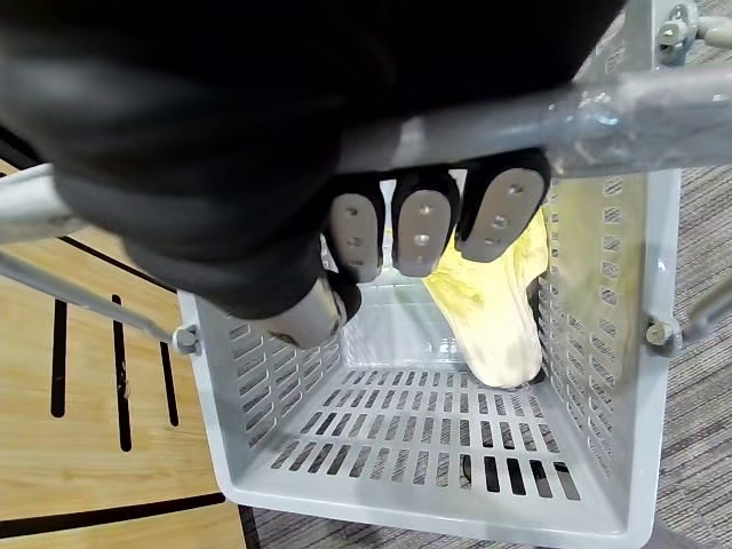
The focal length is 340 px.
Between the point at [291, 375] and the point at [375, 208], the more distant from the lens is the point at [291, 375].
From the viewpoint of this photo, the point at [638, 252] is 15.6cm away.
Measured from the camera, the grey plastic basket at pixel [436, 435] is 28.6cm away.
